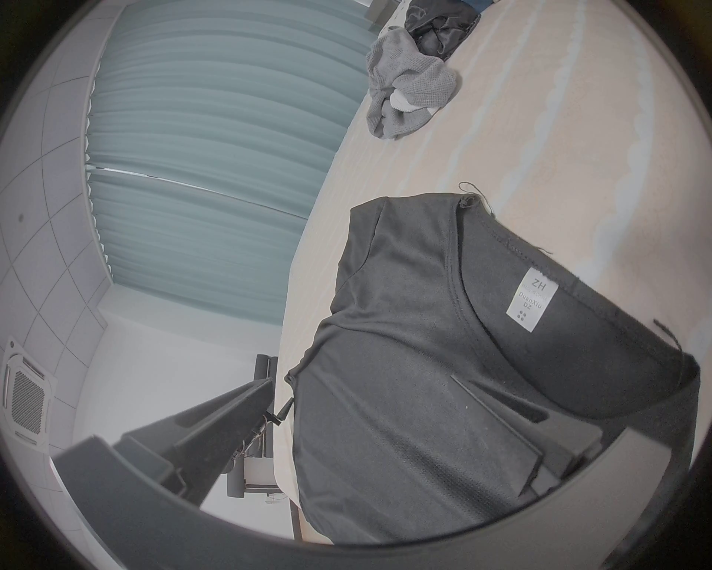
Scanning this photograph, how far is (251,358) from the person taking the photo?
2106 millimetres

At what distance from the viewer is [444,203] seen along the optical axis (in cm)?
15.9

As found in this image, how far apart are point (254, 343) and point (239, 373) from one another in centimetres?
42.4

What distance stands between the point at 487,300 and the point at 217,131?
1.741 metres

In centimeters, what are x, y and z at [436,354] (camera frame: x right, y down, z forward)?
(6.2, 5.3, 13.6)

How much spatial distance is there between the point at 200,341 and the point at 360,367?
2.556 metres

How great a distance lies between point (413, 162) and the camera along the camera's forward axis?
9.01 inches

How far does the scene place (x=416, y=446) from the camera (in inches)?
4.83

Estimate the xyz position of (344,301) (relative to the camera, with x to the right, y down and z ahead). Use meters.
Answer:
(-0.017, 0.025, 0.300)

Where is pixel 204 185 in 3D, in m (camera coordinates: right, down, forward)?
(-1.208, -0.798, 1.182)

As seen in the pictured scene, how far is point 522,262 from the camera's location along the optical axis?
0.300 feet

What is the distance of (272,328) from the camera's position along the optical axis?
246.6 cm

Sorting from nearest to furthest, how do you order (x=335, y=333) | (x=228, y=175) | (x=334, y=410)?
(x=334, y=410) → (x=335, y=333) → (x=228, y=175)

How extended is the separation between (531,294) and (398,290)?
4.91 inches

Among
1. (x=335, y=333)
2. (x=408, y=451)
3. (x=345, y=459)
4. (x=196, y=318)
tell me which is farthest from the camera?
(x=196, y=318)

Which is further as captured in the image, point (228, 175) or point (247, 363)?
point (247, 363)

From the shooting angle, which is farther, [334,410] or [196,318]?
[196,318]

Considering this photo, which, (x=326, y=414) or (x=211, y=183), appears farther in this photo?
(x=211, y=183)

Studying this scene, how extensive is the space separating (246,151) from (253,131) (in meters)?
0.150

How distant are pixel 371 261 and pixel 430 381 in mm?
159

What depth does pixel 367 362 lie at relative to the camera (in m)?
0.215

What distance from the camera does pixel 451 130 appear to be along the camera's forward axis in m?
0.169

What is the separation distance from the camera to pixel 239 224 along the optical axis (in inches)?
58.69
